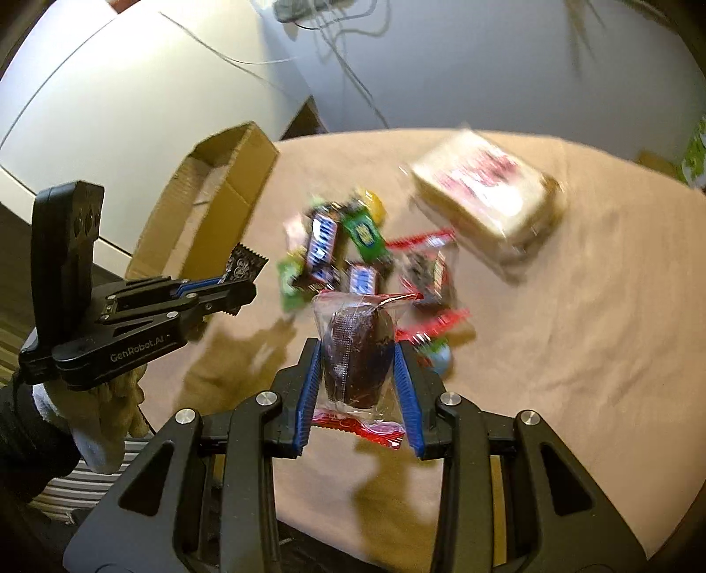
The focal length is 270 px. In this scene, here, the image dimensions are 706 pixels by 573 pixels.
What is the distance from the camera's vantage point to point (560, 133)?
465 mm

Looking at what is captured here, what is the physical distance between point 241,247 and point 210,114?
1.386ft

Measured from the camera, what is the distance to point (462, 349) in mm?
171

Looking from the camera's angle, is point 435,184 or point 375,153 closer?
point 435,184

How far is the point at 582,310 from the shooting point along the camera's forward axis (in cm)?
14.4

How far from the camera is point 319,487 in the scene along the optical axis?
0.540 ft

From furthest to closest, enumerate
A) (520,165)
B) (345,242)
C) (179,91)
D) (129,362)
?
1. (179,91)
2. (345,242)
3. (520,165)
4. (129,362)

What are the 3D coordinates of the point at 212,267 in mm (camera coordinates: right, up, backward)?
(-148, 12, -259)

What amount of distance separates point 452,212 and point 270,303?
0.18 meters

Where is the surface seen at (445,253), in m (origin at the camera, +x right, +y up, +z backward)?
(0.070, 0.019, -0.200)

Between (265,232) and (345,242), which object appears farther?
(265,232)

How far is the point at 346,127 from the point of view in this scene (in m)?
0.75

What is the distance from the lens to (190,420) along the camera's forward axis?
6.1 centimetres

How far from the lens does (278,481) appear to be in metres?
0.18

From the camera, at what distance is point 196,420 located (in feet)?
0.20

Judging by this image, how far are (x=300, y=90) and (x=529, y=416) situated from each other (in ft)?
2.64

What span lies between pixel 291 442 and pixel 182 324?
10.1 centimetres

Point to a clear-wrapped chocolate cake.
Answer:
[358, 353]
